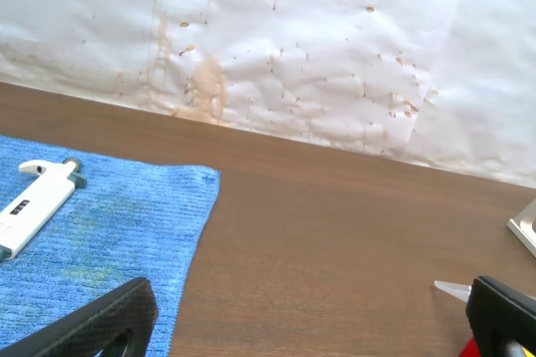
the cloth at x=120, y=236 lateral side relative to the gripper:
Left.
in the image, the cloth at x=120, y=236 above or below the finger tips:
Above.
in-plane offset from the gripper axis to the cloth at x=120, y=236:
19 cm left, then 12 cm down.
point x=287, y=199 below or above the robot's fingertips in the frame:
Above.
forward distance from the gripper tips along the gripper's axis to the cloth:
17 cm.
